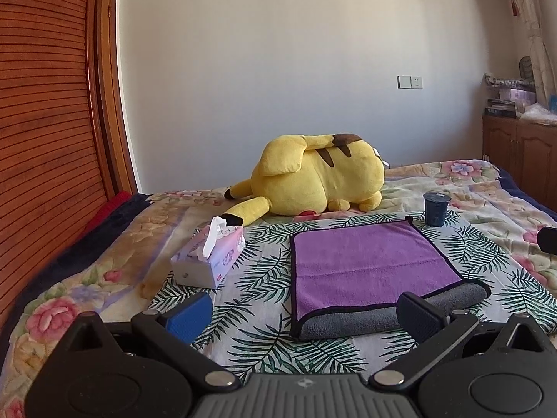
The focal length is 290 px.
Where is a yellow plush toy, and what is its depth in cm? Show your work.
Location: (300, 174)
Endpoints: (296, 135), (304, 211)
Apparent span = √((304 - 296)² + (211 - 135)²) = 76 px
True span ≈ 21.2 cm
Distance from the camera = focal length × true span / apparent span = 290 × 21.2 / 76 = 80.9 cm
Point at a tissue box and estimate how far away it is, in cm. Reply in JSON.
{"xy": [206, 273], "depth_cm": 44.6}
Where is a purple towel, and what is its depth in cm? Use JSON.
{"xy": [345, 270], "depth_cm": 47.8}
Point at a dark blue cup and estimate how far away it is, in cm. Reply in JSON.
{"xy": [437, 202], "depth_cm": 58.6}
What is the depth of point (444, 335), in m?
0.08
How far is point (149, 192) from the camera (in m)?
1.78
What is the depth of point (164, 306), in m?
0.41
